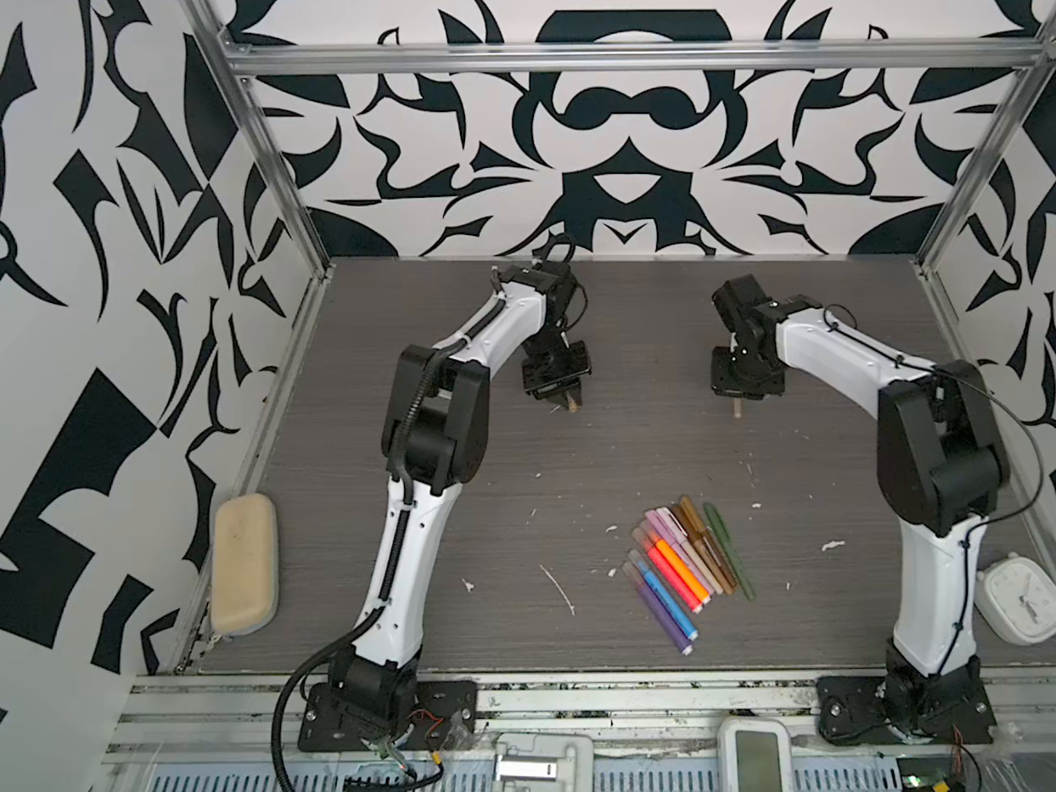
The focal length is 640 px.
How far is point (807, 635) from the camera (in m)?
0.812
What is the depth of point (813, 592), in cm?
84.6
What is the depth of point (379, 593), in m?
0.641
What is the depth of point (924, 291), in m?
1.223
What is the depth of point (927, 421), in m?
0.544
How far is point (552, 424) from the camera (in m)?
1.018
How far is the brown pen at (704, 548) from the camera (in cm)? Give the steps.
Edges: (673, 504), (734, 593)
Physical size ≈ 13.8 cm
Apparent size = √((734 − 673)² + (593 − 504)²) = 108 px
Distance from the camera = focal length × physical size ÷ apparent size = 640 × 13.8 ÷ 108 = 81.8 cm
